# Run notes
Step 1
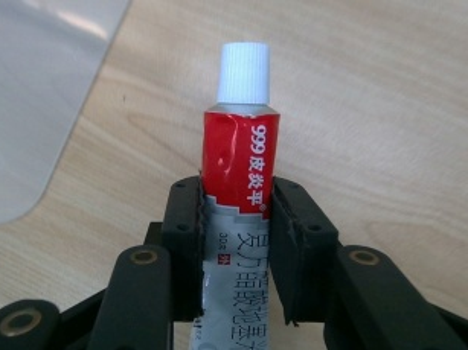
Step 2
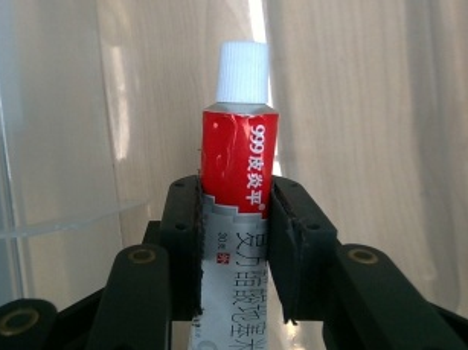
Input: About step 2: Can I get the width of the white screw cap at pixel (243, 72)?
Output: 14 millimeters
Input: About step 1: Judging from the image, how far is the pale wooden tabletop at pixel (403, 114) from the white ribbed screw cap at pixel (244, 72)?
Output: 81 millimeters
